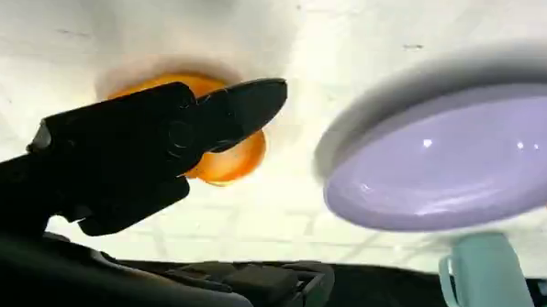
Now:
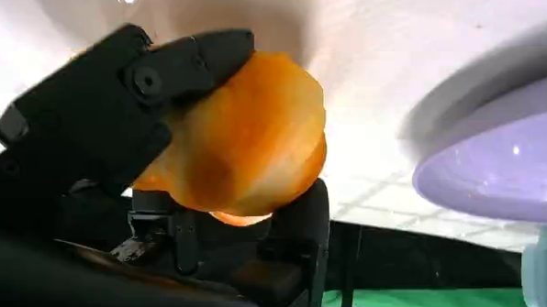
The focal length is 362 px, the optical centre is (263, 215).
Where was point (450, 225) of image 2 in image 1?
[386, 253]
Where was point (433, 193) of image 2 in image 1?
[346, 213]
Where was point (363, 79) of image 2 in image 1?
[275, 133]
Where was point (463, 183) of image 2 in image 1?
[369, 205]
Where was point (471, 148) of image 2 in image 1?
[363, 176]
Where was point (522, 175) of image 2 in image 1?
[408, 194]
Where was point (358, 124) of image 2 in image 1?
[282, 166]
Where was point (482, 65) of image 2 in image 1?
[344, 118]
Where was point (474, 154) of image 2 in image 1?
[367, 180]
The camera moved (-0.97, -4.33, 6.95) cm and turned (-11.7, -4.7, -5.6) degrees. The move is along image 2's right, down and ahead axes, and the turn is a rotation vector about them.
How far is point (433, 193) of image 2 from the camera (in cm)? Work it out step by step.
Same point in image 1: (346, 213)
Lens distortion: small
With the camera's turn undone = (346, 213) rotated by (11.7, 4.7, 5.6) degrees = (384, 147)
Parallax in x = 384 - 433 = -49 px
Pixels from centre = 384 - 263 = 121 px
Depth = (focal length · move right - pixels from centre · move ahead) / parallax = (362 · (-0.97) - 121 · 6.95) / (-49) = (-351.14 - 840.95) / (-49) = -1192.09 / (-49) = 24.3 cm
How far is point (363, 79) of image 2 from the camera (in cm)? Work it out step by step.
Same point in image 1: (275, 133)
Lens distortion: small
With the camera's turn undone = (275, 133) rotated by (11.7, 4.7, 5.6) degrees = (319, 53)
Parallax in x = 319 - 363 = -44 px
Pixels from centre = 319 - 263 = 56 px
Depth = (focal length · move right - pixels from centre · move ahead) / parallax = (362 · (-0.97) - 56 · 6.95) / (-44) = (-351.14 - 389.2) / (-44) = -740.34 / (-44) = 16.8 cm
